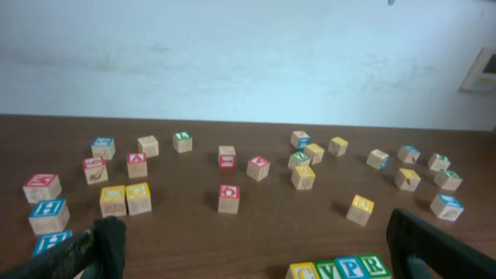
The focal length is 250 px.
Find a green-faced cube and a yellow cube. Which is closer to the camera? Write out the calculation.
Green-faced cube: pixel (181, 138), depth ≈ 51.4 cm
Yellow cube: pixel (138, 197), depth ≈ 35.5 cm
Comparison: 35.5 < 51.4
Closer: yellow cube
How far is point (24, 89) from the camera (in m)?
0.549
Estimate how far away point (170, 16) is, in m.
0.529
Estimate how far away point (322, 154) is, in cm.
55.0
